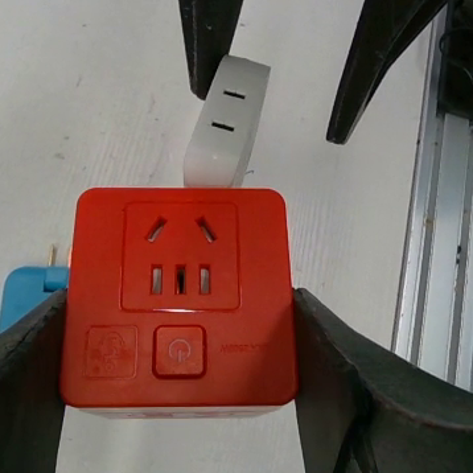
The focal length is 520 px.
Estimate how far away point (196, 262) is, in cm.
13.8
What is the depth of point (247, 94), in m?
0.168
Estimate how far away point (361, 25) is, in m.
0.133
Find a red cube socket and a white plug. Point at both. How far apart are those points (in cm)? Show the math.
Red cube socket: at (181, 321), depth ≈ 13.2 cm
White plug: at (219, 149), depth ≈ 15.6 cm
Difference in the image plane ≈ 4.8 cm
Depth difference = 15.6 - 13.2 = 2.4 cm
Distance = √(difference in the image plane² + depth difference²) = √(4.8² + 2.4²) = 5.4 cm
